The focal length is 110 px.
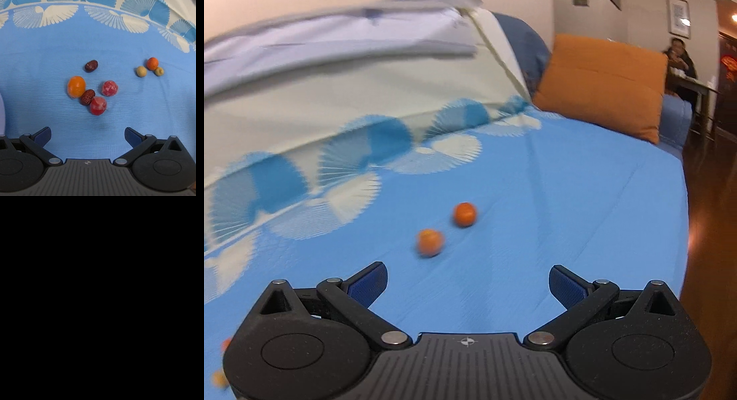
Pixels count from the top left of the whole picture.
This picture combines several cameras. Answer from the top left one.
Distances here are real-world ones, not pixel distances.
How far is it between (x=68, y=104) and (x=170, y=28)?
648 mm

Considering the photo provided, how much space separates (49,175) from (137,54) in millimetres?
331

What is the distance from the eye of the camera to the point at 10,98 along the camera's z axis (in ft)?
0.612

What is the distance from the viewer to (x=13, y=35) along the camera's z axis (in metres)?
0.248

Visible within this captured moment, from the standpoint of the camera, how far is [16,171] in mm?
38

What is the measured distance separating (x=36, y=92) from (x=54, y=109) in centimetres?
5.5

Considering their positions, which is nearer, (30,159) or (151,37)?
(30,159)

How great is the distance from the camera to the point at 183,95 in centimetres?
27.9

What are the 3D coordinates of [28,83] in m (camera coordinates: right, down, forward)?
(-0.148, -0.032, 0.207)

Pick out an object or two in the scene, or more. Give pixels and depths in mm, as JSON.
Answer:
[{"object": "orange kumquat", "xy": [76, 86], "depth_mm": 199}, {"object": "orange fruit", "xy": [152, 63], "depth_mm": 266}, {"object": "blue cloth", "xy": [31, 60], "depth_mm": 229}]

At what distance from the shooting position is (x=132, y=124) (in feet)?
0.710

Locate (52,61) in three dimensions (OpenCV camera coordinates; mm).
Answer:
(-103, -84, 237)

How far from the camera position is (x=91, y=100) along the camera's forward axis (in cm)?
20.8

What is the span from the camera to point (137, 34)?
0.333 meters

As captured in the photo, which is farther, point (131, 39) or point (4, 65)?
point (131, 39)

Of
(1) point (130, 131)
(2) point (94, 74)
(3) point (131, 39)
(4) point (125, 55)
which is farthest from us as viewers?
(3) point (131, 39)

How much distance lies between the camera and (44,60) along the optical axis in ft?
0.771

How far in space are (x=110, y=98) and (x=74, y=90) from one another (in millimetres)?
74
